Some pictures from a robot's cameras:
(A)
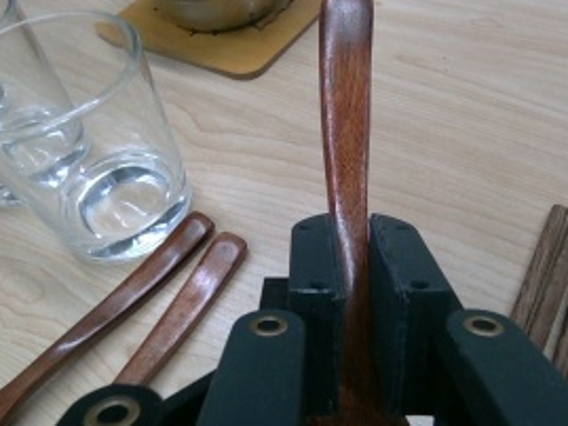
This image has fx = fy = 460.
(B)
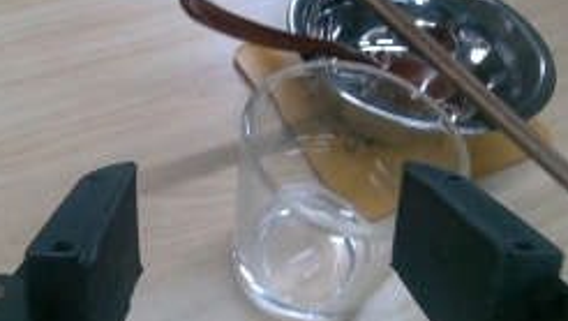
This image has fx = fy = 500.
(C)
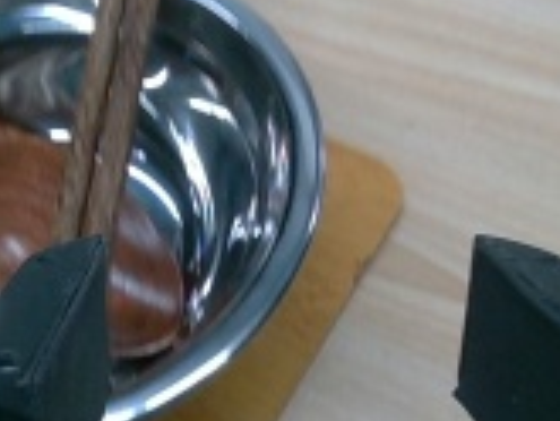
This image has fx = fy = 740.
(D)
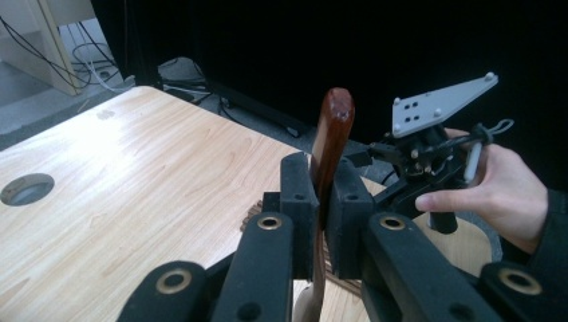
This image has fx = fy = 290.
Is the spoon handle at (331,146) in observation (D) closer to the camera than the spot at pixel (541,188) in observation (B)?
yes

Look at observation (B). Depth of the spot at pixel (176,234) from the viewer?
22.5 cm

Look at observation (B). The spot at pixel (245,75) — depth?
29.7 cm

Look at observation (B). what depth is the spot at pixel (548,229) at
26.7 cm

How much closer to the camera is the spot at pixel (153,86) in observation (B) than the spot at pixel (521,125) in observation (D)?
55.6 cm

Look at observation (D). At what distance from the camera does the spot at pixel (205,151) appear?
42.0 cm

